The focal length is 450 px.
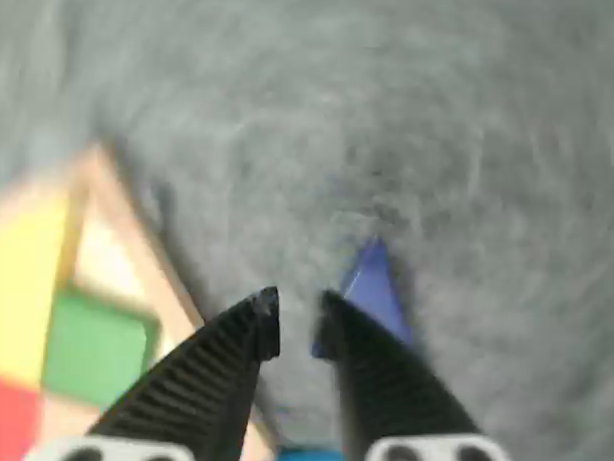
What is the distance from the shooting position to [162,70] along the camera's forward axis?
0.150 m

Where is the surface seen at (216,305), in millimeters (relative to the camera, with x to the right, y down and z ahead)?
(-33, 27, 165)

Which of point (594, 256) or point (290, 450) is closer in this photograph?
point (594, 256)

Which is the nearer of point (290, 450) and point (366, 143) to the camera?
point (366, 143)

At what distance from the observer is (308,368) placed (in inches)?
6.51

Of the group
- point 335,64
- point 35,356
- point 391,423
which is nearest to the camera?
point 391,423

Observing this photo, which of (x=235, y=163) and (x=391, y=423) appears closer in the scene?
(x=391, y=423)

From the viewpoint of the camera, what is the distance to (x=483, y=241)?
0.491 feet

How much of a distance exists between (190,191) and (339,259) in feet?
0.186

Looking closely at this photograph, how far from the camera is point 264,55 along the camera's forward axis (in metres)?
0.145

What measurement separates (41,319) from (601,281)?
0.190m

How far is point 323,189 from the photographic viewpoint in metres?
0.152

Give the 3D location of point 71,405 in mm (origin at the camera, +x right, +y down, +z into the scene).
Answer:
(-86, 64, 167)

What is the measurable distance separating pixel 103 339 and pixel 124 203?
49 mm

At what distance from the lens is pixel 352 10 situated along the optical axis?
14.0 centimetres

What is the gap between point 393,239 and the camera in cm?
15.2

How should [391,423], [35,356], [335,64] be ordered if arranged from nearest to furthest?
1. [391,423]
2. [335,64]
3. [35,356]

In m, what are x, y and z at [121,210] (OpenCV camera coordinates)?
(-0.064, -0.007, 0.157)

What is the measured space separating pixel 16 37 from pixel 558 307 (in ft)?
0.662

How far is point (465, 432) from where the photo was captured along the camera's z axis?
81mm

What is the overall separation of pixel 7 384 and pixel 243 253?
101 mm

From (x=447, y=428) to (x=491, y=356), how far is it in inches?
3.27

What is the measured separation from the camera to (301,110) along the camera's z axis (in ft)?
0.484
